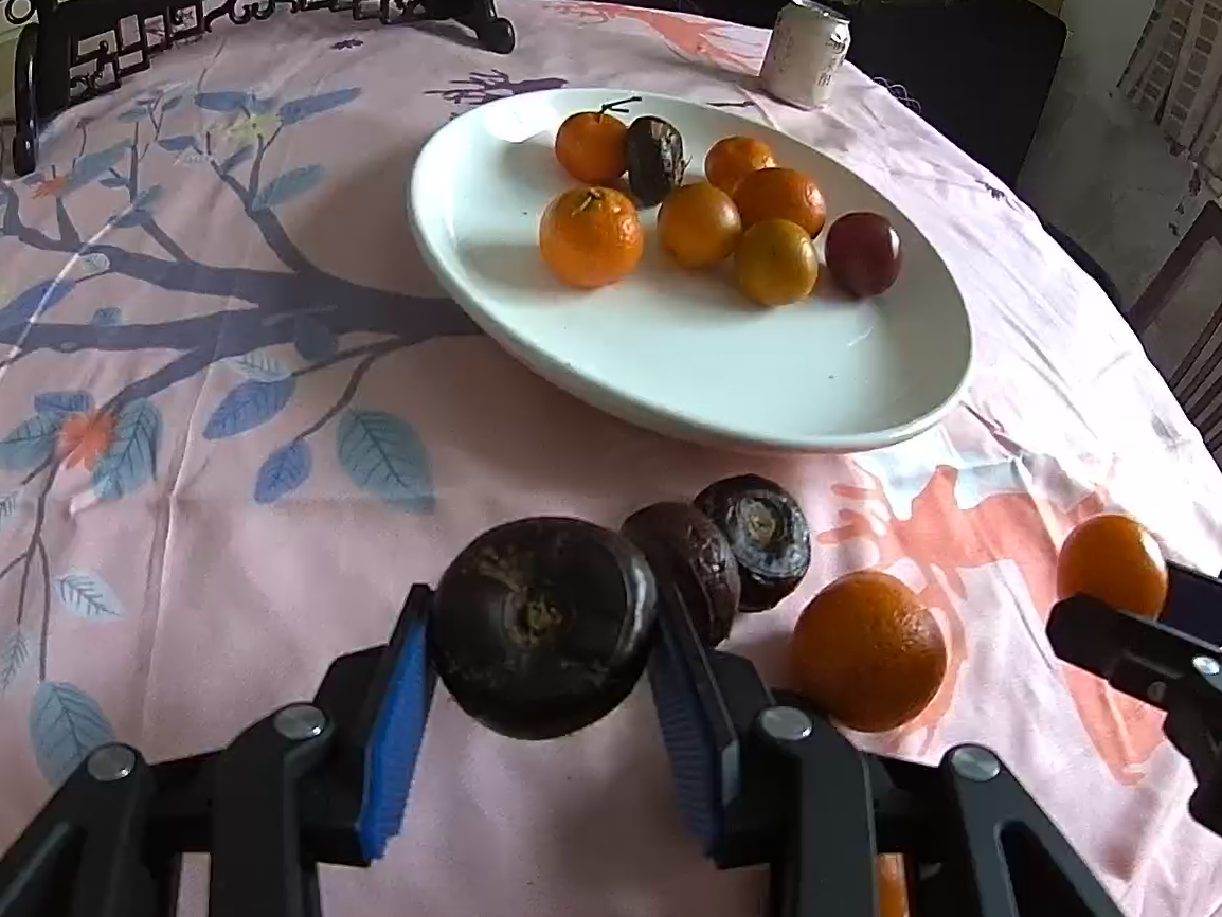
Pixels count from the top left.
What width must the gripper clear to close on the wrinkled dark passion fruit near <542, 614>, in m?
0.035 m wide.
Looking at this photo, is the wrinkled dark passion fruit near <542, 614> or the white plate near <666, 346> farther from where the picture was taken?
The white plate is more distant.
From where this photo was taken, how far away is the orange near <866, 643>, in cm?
14.0 cm, roughly.
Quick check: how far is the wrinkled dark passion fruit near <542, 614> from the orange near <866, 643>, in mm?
About 92 mm, straight-line.
